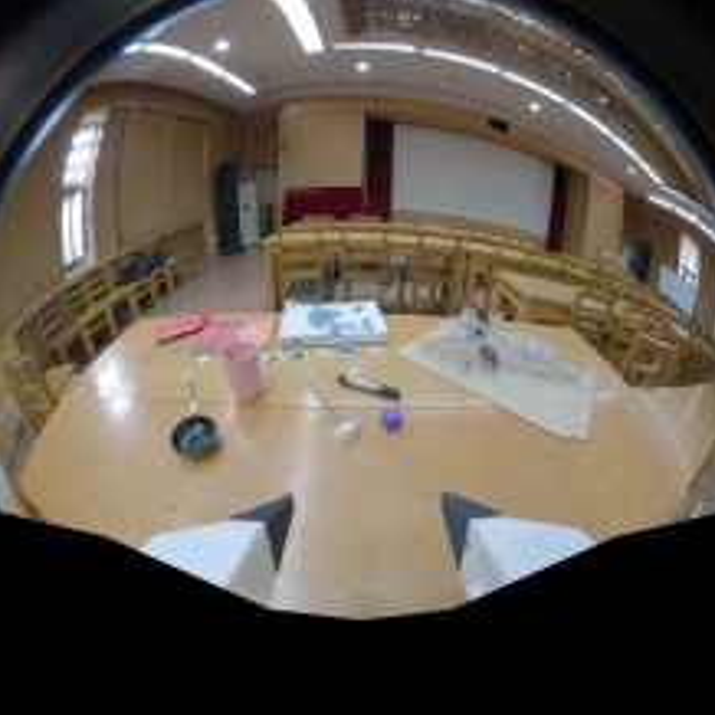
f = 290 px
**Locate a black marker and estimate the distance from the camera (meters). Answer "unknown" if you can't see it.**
(x=368, y=385), 0.579 meters

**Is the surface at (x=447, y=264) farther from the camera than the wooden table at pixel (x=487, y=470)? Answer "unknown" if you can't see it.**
yes

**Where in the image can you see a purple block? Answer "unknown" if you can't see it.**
(x=391, y=421)

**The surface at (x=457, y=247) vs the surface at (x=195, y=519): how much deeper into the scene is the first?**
about 1.902 meters

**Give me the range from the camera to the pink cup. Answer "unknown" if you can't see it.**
about 0.508 meters

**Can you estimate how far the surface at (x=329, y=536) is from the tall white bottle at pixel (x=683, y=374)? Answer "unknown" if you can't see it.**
unknown

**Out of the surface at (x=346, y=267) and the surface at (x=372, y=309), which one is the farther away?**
the surface at (x=346, y=267)

